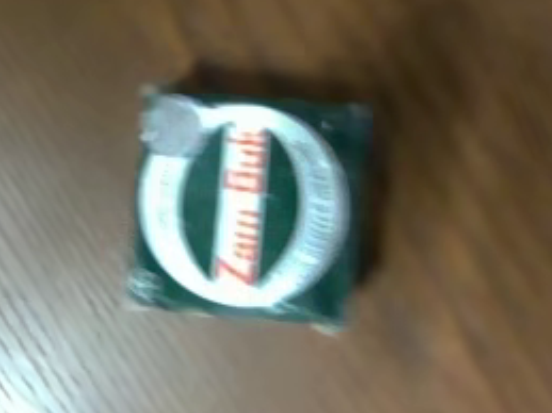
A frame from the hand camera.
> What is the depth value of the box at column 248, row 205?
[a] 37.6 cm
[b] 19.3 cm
[b]
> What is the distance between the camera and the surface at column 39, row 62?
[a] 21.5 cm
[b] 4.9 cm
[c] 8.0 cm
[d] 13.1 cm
[a]
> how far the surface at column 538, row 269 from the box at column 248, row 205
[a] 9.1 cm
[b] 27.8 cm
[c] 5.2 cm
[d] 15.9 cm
[a]
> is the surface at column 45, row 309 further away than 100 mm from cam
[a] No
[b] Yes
[b]
